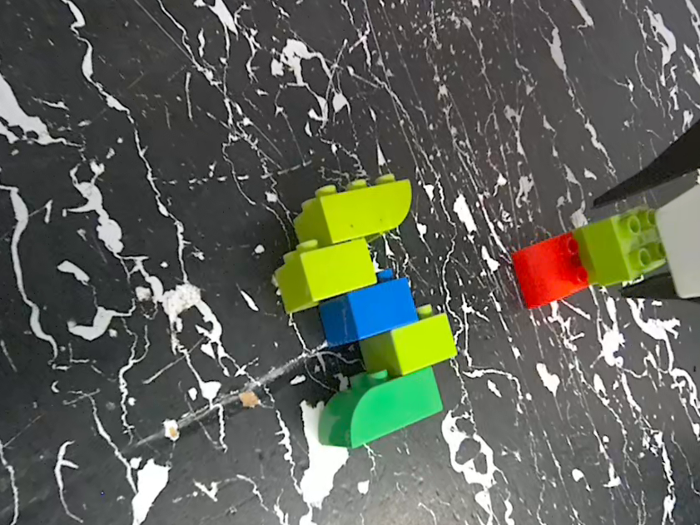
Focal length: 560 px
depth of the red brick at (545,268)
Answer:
0.303m.
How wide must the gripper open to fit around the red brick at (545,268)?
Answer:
0.035m.
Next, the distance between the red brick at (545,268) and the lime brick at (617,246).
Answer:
0.039m.
